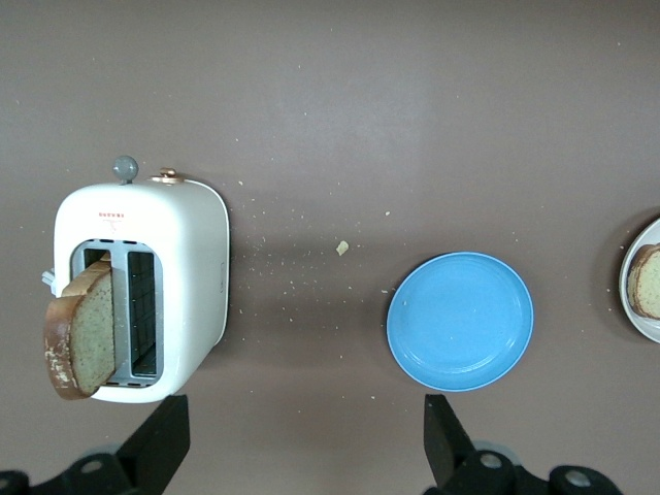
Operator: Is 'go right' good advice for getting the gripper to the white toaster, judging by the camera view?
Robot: no
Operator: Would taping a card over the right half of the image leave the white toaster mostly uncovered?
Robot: yes
